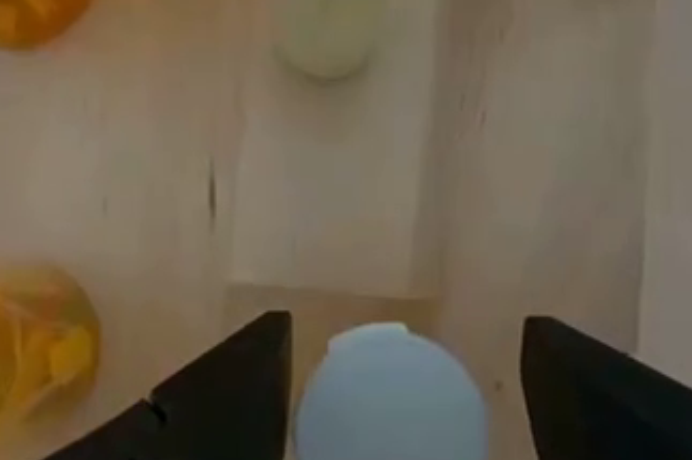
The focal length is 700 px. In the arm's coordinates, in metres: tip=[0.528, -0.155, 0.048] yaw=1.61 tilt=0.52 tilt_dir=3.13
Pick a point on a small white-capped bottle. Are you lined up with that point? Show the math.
Small white-capped bottle: pixel (390, 428)
Spot straight below the gripper: (420, 354)
Gap right in the image ≈ -0.005 m
Gap up in the image ≈ -0.009 m
Image right, in the arm's axes = (cos(yaw), sin(yaw)) = (cos(1.61), sin(1.61)) = (-0.039, 0.999)
Image up, in the arm's axes = (-sin(yaw), cos(yaw)) = (-0.999, -0.039)
Move = gap right × image right + gap up × image up = -0.005 × (-0.039, 0.999) + (-0.009) × (-0.999, -0.039) = (0.009, -0.005) m
Goal = tip + move = (0.528, -0.155) + (0.009, -0.005) = (0.537, -0.160) m
Length of the move = √(0.009² + (-0.005)²) = 0.010 m
Lined up (within 0.02 m)? 0.010 < 0.02, so yes
